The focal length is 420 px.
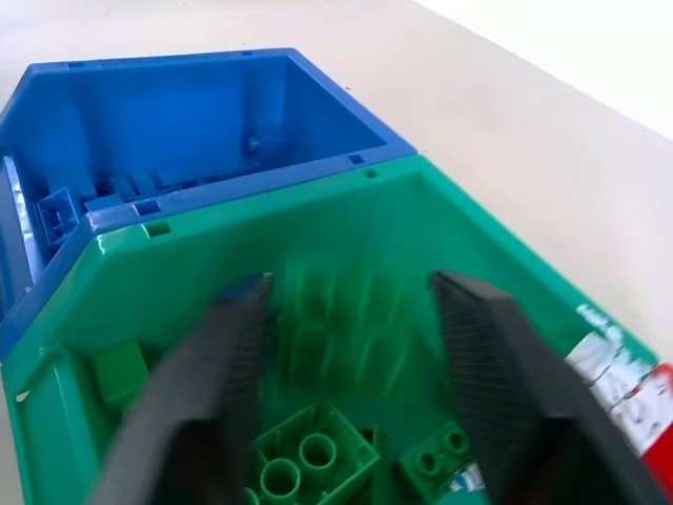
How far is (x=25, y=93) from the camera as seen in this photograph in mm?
191

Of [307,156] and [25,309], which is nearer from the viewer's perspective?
[25,309]

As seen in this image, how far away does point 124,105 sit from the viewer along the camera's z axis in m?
0.221

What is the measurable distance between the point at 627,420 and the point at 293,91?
23.3cm

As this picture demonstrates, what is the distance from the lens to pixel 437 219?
19.0cm

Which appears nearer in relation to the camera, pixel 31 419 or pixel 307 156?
pixel 31 419

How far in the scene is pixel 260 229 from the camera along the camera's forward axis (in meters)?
0.155

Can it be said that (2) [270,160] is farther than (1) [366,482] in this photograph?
Yes

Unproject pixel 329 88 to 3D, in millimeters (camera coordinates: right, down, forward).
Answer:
(-1, -93, 238)

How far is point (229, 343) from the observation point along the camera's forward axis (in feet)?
0.218

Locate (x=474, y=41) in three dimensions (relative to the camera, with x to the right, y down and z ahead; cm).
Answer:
(20.9, -30.5, 59.9)

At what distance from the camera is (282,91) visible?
0.871ft

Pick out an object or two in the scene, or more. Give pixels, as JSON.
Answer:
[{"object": "blurred green block", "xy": [340, 321]}]

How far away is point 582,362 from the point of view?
0.136m

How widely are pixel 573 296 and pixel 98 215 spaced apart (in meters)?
0.169

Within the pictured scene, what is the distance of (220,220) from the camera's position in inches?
5.72

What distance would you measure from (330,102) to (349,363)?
14.5cm

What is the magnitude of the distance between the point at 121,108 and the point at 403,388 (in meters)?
0.202
